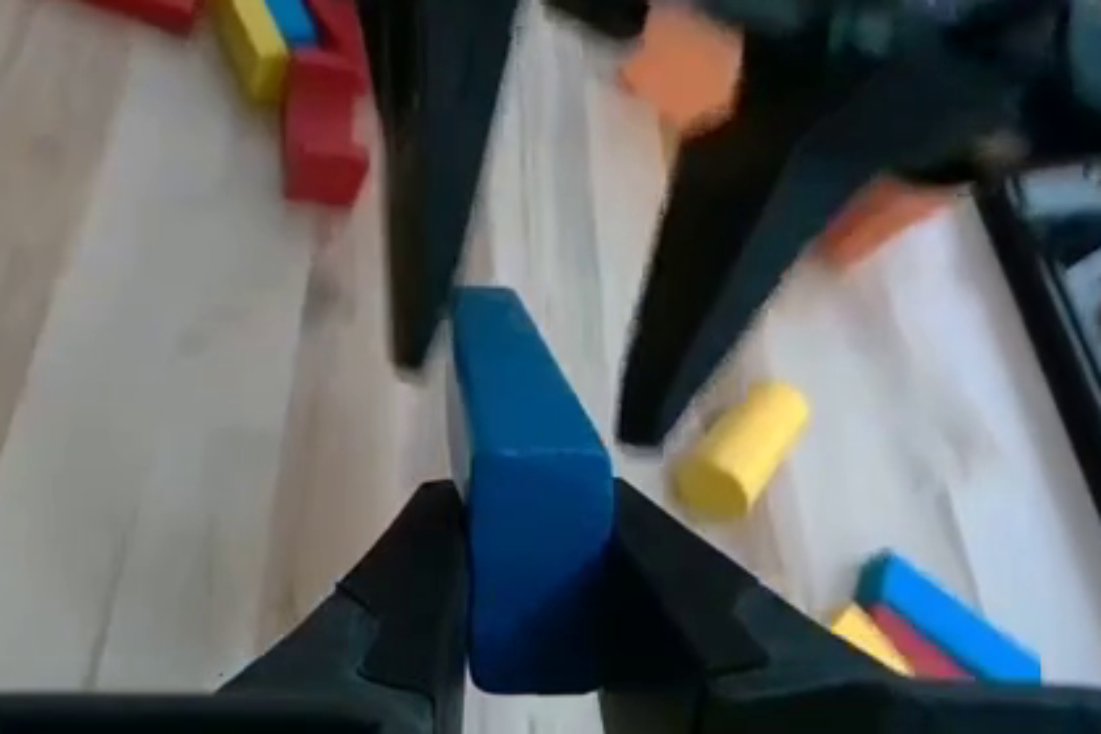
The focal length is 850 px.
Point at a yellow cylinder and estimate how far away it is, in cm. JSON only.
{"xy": [722, 473], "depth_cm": 32.3}
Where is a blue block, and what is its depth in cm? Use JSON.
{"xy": [530, 460], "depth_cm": 8.5}
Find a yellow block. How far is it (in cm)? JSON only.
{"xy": [250, 35], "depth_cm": 35.8}
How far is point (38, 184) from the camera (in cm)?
31.9
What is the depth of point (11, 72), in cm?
34.0
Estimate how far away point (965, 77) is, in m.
0.130
